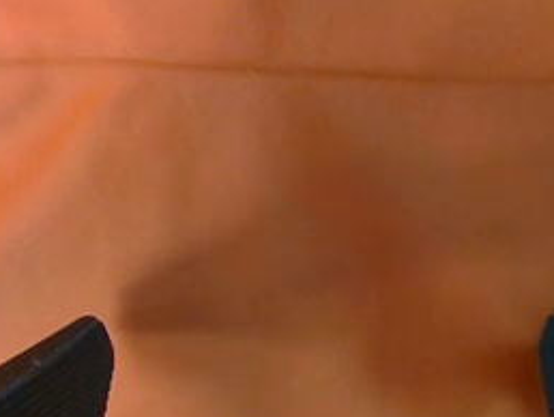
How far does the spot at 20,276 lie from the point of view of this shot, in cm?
Around 17.1 cm.
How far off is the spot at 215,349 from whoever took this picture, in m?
It's about 0.167 m away.
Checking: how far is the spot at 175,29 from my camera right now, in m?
It's about 0.142 m away.
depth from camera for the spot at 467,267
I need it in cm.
That's 14.7 cm.
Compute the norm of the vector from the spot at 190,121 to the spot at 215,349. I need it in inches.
Estimated: 1.8 in.
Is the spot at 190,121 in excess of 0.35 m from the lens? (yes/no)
no
